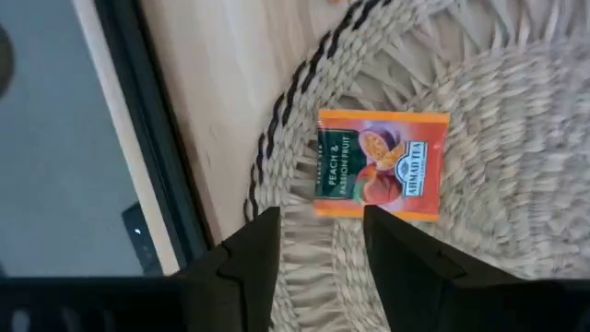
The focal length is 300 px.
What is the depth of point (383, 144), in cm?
17.7
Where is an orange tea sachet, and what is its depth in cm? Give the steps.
Position in the image: (380, 147)
Opposite edges: (318, 161), (441, 168)
Span in the image = sqrt((441 - 318)**2 + (168 - 161)**2) = 123 px
Physical span ~ 7.3 cm
Depth = focal length * physical span / span in the image = 300 * 7.3 / 123 = 17.8 cm
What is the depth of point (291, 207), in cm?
19.5
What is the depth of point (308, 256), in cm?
20.0
